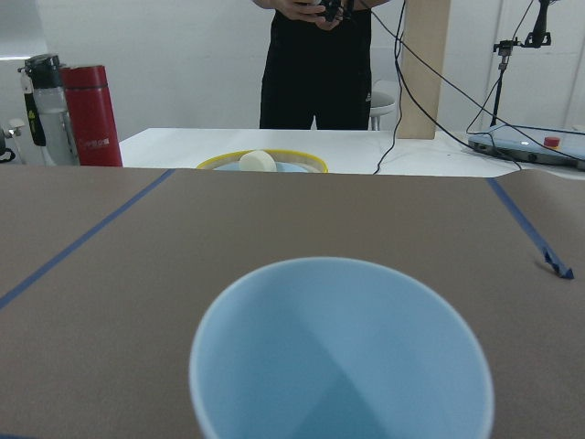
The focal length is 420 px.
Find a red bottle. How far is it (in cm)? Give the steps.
Pixel: (84, 81)
Endpoints: (71, 120), (112, 112)
Apparent span = √((112 - 71)² + (120 - 112)²) = 42 px
Physical span ≈ 6.1 cm
Distance = focal length × physical span / apparent span = 420 × 6.1 / 42 = 61.0 cm
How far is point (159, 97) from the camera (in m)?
2.46
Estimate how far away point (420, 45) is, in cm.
100.4
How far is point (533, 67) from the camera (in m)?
2.18
